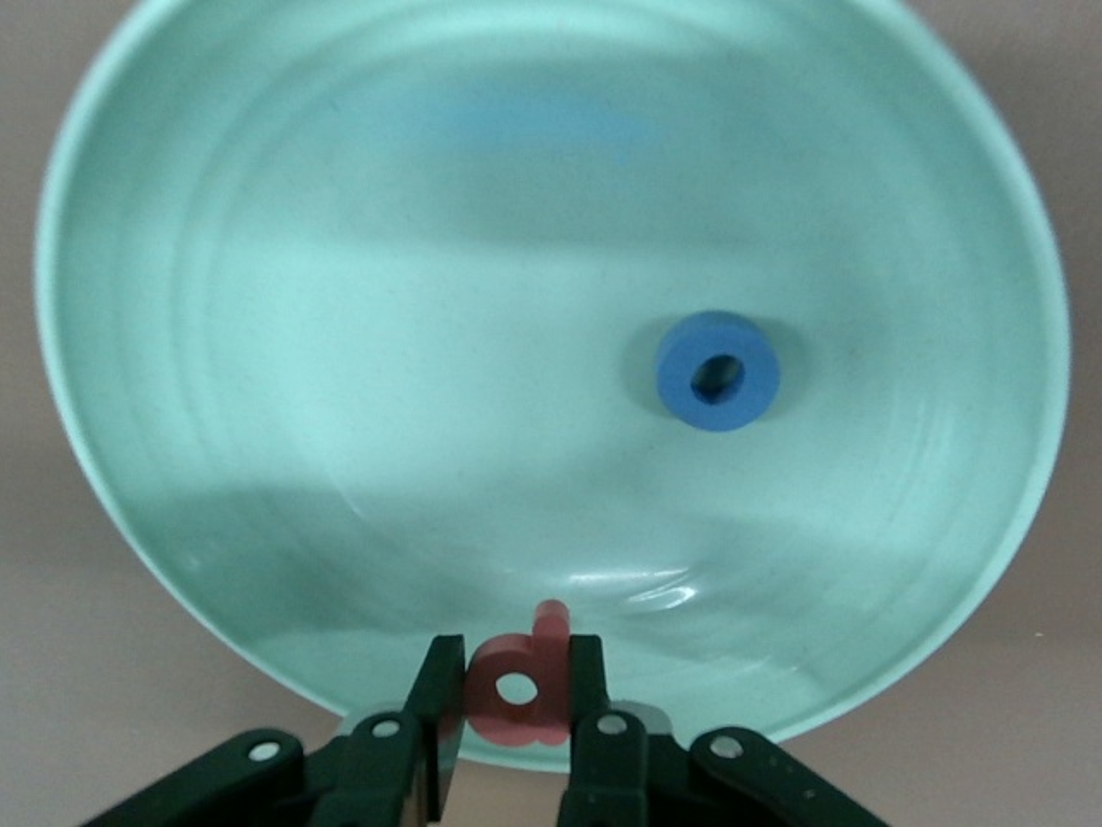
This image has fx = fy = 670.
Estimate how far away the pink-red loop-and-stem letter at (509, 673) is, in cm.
14.5
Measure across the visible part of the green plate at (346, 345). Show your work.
True size: about 19.0 cm
Opposite edges: (47, 372), (1068, 372)
Apparent size = 1068 - 47 = 1021 px
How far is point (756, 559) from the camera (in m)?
0.160
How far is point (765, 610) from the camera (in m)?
0.164
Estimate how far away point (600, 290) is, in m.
0.133
